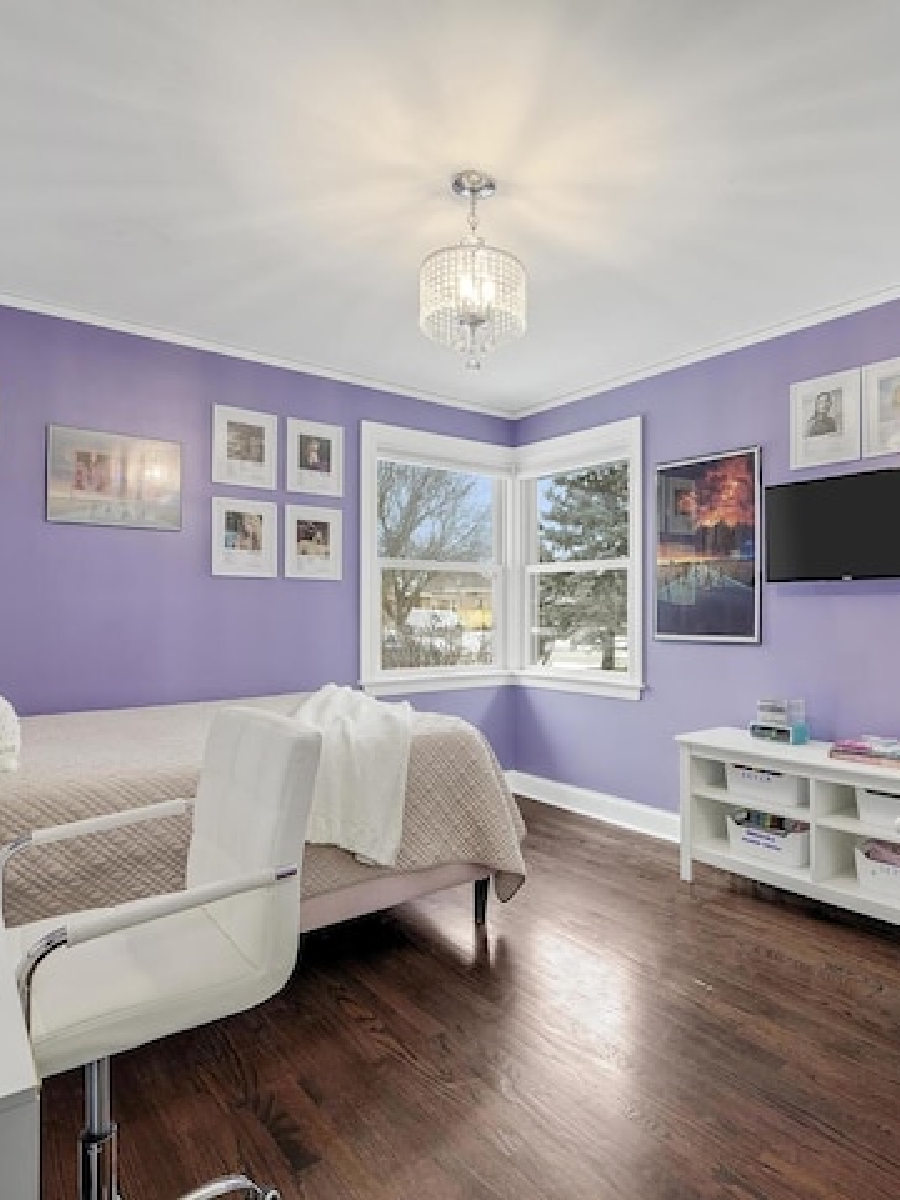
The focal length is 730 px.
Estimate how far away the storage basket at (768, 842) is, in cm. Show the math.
Edges: (726, 826), (809, 847)
Real size ≈ 35.5 cm
Size in the image = √((809 - 726)² + (847 - 826)²) = 86 px
Distance from the camera = focal length × real size / size in the image = 730 × 35.5 / 86 = 301.3 cm
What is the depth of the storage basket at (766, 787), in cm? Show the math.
Edges: (724, 774), (808, 794)
Real size ≈ 36.1 cm
Size in the image = √((808 - 724)² + (794 - 774)²) = 86 px
Distance from the camera = focal length × real size / size in the image = 730 × 36.1 / 86 = 306.4 cm
